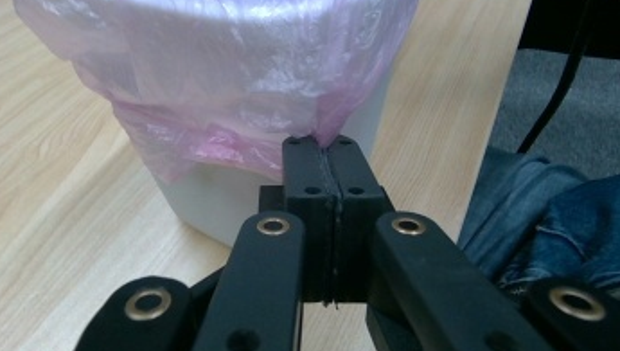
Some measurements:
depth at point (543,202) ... 0.343 m
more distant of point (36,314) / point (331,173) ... point (36,314)
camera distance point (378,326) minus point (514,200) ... -0.266 m
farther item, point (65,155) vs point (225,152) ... point (65,155)
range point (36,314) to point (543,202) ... 0.374 m
